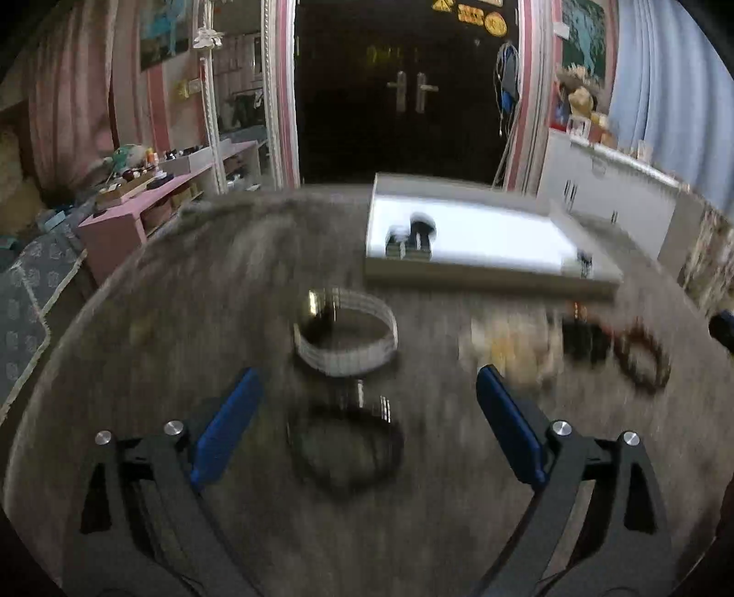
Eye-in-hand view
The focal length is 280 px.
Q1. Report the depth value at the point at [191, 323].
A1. 8.9 in.

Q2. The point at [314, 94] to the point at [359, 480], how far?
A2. 74.4 in.

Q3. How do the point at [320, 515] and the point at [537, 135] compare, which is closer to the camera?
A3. The point at [320, 515].

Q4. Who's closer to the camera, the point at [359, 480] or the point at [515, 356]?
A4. The point at [359, 480].

